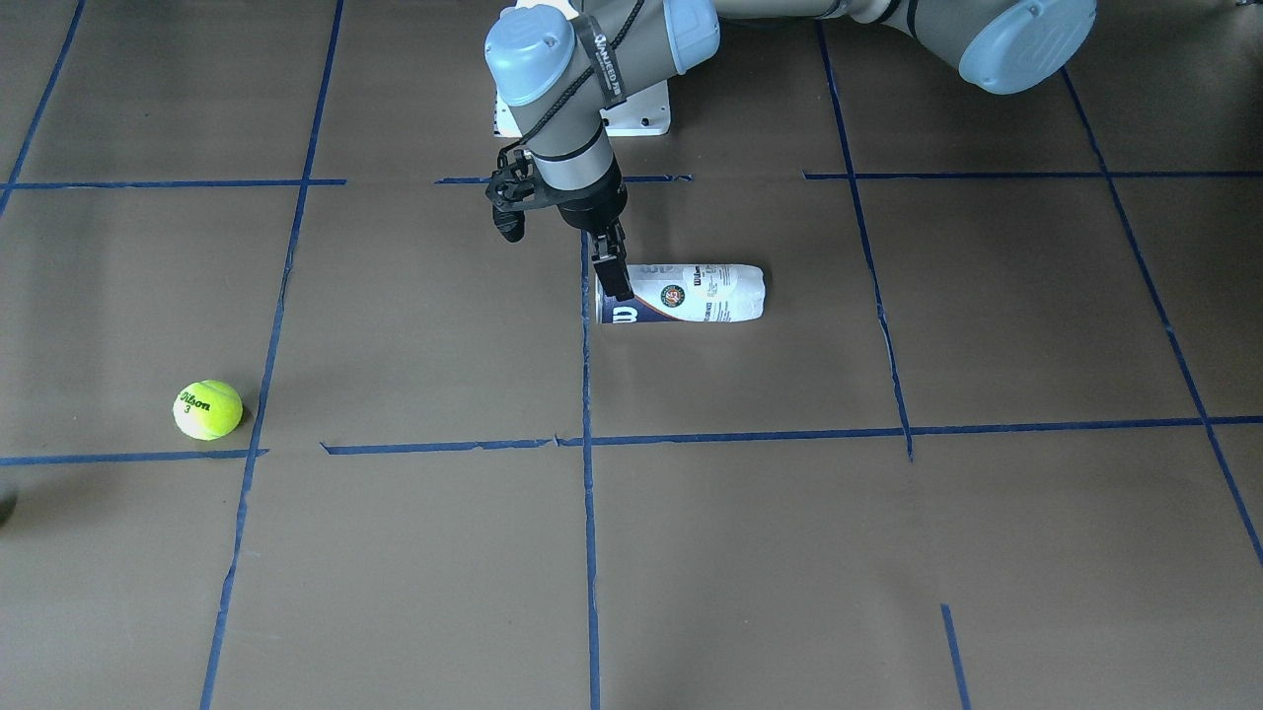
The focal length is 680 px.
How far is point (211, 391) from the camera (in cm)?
77.7
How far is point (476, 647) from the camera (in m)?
0.73
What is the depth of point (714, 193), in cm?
99.4
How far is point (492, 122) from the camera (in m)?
1.02
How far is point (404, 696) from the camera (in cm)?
71.2
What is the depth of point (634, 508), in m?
0.81
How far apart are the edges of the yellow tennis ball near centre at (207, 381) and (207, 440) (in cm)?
7.0
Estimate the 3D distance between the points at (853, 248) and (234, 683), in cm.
91.6
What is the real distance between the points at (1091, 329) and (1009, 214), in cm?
20.4
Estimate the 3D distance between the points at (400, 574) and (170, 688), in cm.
24.6
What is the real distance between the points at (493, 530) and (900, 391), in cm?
53.8
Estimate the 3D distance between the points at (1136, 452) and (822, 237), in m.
0.48
